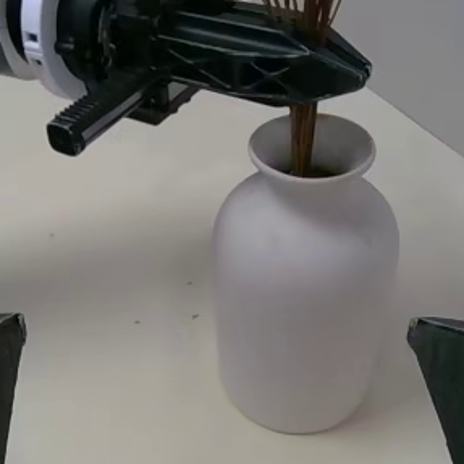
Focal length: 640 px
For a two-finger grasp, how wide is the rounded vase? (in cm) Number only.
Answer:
7.5
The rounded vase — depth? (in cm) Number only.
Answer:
24.7
